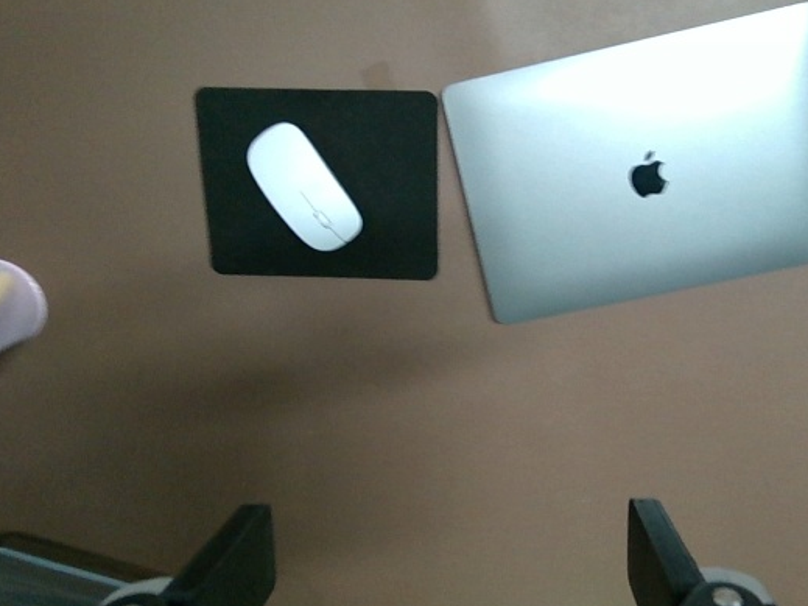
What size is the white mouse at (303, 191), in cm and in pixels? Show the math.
True span ≈ 11.2 cm
Opposite edges: (262, 133), (341, 245)
Span in pixels = √((341 − 262)² + (245 − 133)²) = 137 px
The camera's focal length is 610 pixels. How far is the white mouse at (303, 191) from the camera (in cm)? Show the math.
Depth = focal length × true span / span in pixels = 610 × 11.2 / 137 = 49.9 cm
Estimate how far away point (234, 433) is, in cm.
59.0
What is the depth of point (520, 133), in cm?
49.9
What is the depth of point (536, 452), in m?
0.586
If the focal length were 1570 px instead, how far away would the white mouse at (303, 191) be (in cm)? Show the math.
Depth = focal length × true span / span in pixels = 1570 × 11.2 / 137 = 128.4 cm
